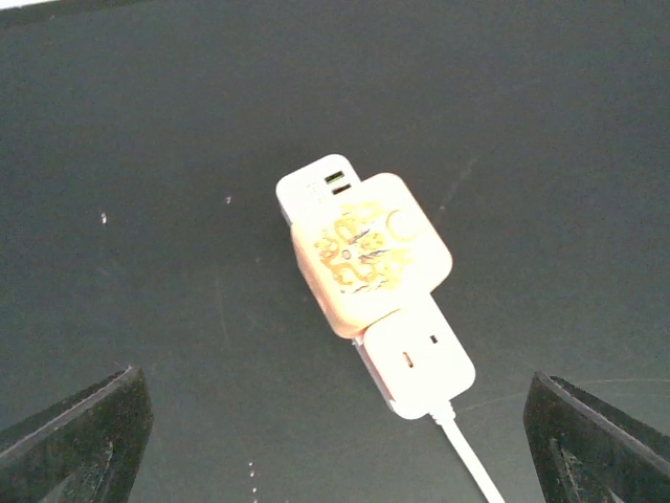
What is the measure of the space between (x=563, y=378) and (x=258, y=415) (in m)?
0.187

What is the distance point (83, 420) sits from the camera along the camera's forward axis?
0.072 metres

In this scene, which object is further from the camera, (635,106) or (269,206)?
(635,106)

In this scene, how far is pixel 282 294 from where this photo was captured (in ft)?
0.869

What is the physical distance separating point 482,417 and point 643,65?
29.5 cm

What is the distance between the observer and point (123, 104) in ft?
1.004

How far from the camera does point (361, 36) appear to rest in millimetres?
322

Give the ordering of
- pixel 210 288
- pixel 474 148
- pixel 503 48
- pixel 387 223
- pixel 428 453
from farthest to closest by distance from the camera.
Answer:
pixel 503 48 > pixel 474 148 > pixel 210 288 > pixel 428 453 > pixel 387 223

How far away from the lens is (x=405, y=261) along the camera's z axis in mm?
176

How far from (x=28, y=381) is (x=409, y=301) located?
23.8 cm

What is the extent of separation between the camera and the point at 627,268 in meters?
0.268

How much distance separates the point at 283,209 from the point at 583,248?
201 mm

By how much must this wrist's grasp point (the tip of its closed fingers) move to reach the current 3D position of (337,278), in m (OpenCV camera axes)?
(0.001, -0.022, 0.077)

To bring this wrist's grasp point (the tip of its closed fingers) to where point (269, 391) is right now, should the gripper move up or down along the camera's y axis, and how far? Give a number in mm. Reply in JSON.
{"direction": "down", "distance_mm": 51}

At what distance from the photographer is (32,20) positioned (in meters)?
0.329

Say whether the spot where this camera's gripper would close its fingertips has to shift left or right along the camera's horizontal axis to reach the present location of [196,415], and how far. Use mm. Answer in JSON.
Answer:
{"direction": "left", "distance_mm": 82}

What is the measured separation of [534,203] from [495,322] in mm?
88

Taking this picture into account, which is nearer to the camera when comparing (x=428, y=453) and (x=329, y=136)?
(x=428, y=453)

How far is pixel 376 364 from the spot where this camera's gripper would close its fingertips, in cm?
9.0

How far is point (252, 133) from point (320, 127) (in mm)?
49

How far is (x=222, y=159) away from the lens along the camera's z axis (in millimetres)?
293

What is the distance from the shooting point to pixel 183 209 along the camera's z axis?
0.282 m

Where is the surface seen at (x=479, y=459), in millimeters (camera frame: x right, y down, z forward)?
(85, 121, 236)

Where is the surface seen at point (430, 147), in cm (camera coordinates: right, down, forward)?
(7.0, -7.5, 29.4)

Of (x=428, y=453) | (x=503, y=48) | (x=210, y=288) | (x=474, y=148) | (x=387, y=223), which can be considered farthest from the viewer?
(x=503, y=48)

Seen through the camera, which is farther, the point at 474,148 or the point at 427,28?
the point at 427,28

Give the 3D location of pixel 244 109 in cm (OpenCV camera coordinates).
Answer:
(-6.6, -10.5, 30.4)
